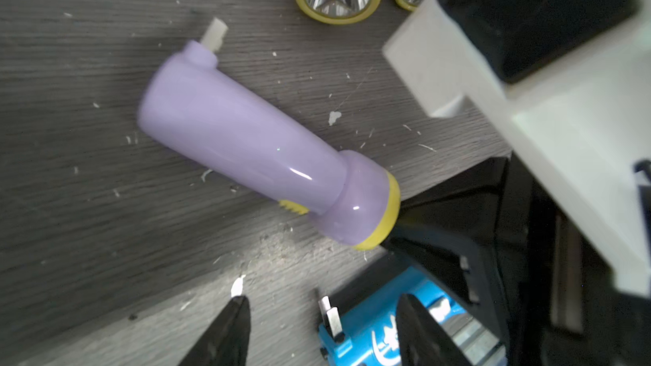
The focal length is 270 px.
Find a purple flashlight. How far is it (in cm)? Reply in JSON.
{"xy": [252, 145], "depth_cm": 10.6}
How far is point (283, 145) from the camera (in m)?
0.111
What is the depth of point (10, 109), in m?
0.097
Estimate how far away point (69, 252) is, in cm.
10.6
